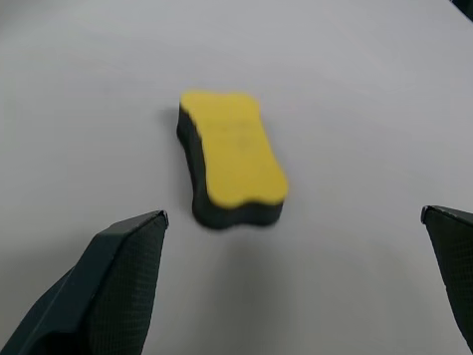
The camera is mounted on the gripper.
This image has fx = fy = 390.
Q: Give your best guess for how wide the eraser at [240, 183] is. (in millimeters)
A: about 35 mm
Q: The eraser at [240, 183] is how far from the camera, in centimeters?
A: about 14.9 cm
